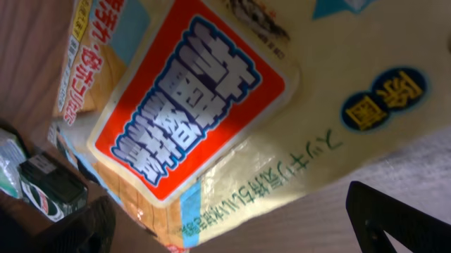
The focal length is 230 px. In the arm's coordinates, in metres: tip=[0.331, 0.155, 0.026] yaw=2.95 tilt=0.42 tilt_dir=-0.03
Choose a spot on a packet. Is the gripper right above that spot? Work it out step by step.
Packet: at (265, 147)
Going straight down, the gripper lands at: (226, 203)
Error right in the image ≈ 0.014 m
Error up in the image ≈ 0.030 m
Image right, in the arm's axes = (cos(yaw), sin(yaw)) = (cos(2.95), sin(2.95)) = (-0.982, 0.190)
Image up, in the arm's axes = (-sin(yaw), cos(yaw)) = (-0.190, -0.982)
Move = error right × image right + error up × image up = 0.014 × (-0.982, 0.190) + 0.030 × (-0.190, -0.982) = (-0.019, -0.027) m
New position = tip + move = (0.331, 0.155) + (-0.019, -0.027) = (0.312, 0.128) m
Length of the move = √((-0.019)² + (-0.027)²) = 0.033 m
Lined up (within 0.02 m)? 0.033 ≥ 0.02, so no
